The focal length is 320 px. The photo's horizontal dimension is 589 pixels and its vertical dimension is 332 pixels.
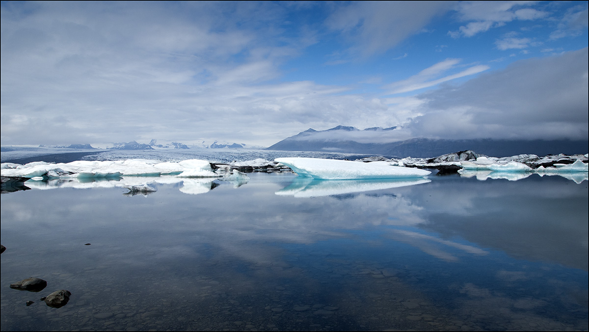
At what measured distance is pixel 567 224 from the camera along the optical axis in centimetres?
471

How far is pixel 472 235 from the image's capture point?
4.22 m

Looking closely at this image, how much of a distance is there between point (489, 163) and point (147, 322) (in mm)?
35205

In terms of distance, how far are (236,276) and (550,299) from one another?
2428 mm

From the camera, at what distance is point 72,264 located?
10.4ft

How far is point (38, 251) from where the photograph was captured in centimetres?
365

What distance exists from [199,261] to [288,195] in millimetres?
6235

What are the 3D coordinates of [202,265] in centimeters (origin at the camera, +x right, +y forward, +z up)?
(-90, 313, -98)

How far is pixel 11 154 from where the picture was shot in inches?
1887

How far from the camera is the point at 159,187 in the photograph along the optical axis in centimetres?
1255

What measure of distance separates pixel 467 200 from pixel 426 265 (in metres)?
5.66

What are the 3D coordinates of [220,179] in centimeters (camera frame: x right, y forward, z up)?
(-424, 1825, -78)

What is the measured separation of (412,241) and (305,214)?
239 cm

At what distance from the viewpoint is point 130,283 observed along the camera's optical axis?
2.69m

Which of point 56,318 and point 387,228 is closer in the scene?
point 56,318

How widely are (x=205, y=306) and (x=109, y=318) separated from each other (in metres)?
0.62

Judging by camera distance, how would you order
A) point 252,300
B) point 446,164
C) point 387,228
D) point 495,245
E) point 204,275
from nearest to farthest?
1. point 252,300
2. point 204,275
3. point 495,245
4. point 387,228
5. point 446,164

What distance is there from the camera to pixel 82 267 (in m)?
3.09

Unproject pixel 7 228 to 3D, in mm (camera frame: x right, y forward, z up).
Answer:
(-4479, 4961, -977)

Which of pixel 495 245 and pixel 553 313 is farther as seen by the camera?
pixel 495 245

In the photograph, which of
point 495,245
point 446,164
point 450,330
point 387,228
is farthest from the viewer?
point 446,164

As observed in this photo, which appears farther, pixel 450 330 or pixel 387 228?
pixel 387 228

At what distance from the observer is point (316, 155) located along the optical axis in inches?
2233
